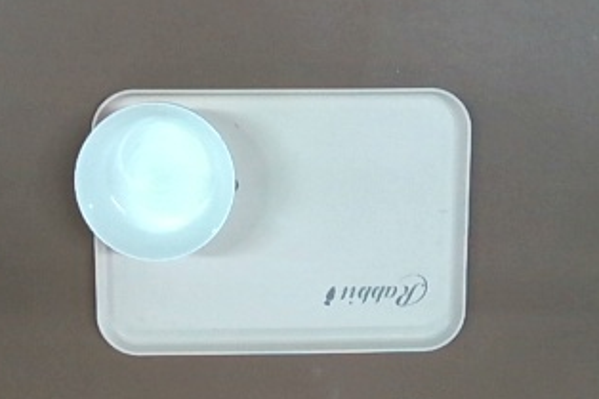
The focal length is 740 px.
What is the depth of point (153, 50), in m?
0.594
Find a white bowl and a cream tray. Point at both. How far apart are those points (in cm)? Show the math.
White bowl: at (155, 180), depth ≈ 58.7 cm
Cream tray: at (371, 230), depth ≈ 61.2 cm
Difference across the image ≈ 18.1 cm
Depth difference = 61.2 − 58.7 = 2.5 cm
Distance = √(difference across the image² + depth difference²) = √(18.1² + 2.5²) = 18.3 cm
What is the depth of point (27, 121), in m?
0.598
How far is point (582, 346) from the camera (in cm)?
62.8
